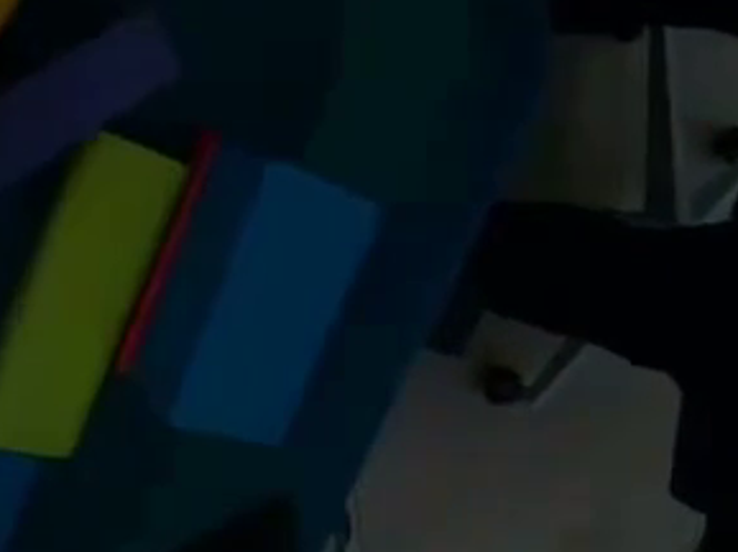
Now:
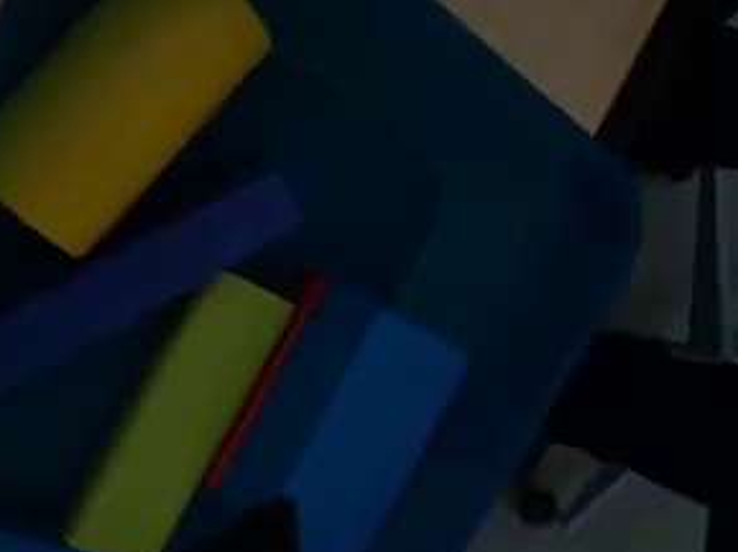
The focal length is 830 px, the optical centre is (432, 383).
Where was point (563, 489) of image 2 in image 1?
[526, 369]
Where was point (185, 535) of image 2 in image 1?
[103, 423]
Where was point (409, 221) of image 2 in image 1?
[311, 68]
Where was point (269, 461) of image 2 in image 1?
[178, 336]
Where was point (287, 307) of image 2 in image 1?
[179, 169]
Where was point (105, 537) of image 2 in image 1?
[15, 434]
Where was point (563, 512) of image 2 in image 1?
[527, 390]
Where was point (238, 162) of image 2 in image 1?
[108, 8]
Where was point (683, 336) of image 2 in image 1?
[637, 206]
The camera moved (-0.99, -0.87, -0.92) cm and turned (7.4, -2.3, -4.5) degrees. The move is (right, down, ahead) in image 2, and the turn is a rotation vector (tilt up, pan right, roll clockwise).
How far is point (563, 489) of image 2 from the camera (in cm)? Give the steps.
Match in image 1: (526, 369)
Lens distortion: small
With the camera's turn undone = (526, 369) rotated by (-7.4, 2.3, 4.5) degrees = (557, 486)
Shift in x = 557 - 563 = -6 px, too small to triangulate
Depth ≈ 123.8 cm
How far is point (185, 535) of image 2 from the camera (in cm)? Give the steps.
Match in image 1: (103, 423)
Lens distortion: small
With the camera's turn undone = (103, 423) rotated by (-7.4, 2.3, 4.5) degrees = (131, 505)
Shift in x = 131 - 185 = -54 px
Pixels from centre = 131 - 432 = -301 px
Depth = (focal length · move right - pixels from centre · move ahead) / shift = (830 · (-0.99) - (-301) · (-0.92)) / (-54) = (-821.7 - 276.92) / (-54) = -1098.62 / (-54) = 20.3 cm
